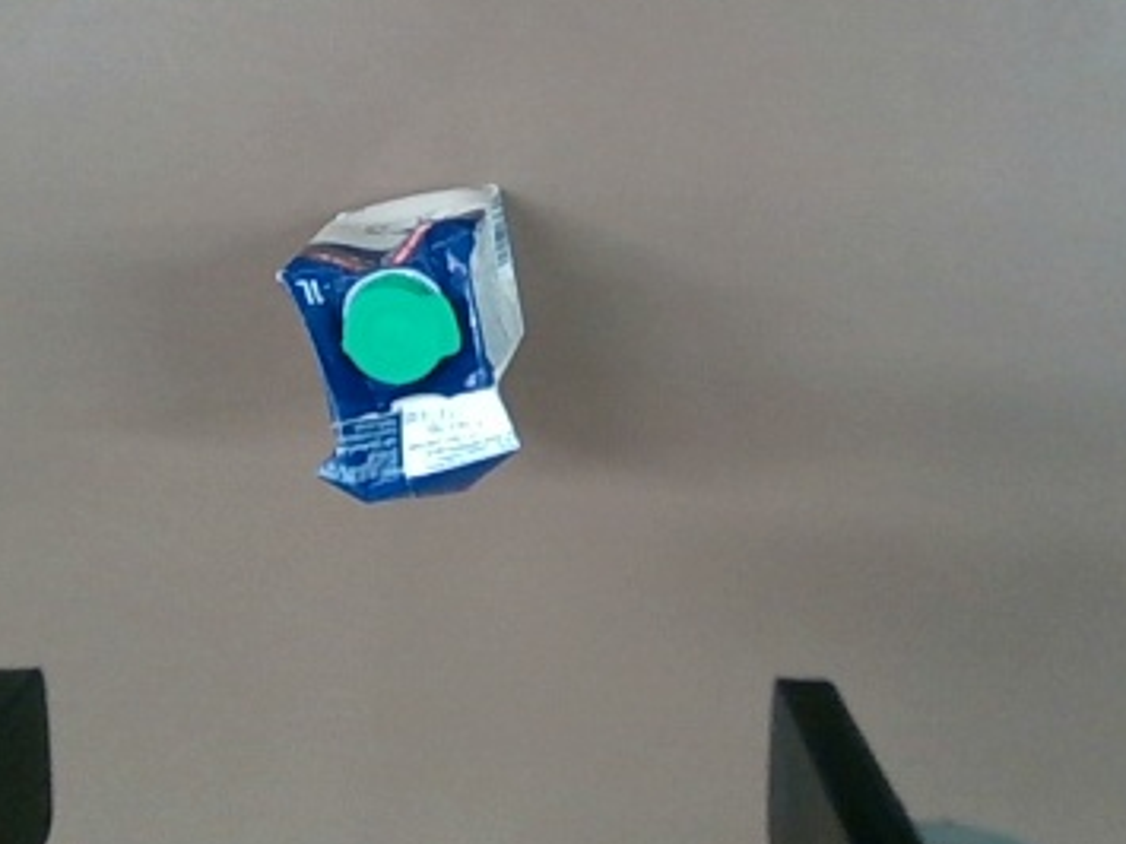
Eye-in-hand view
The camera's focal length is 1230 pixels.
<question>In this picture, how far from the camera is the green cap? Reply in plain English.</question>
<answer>0.367 meters from the camera.</answer>
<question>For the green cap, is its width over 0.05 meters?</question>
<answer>nope</answer>
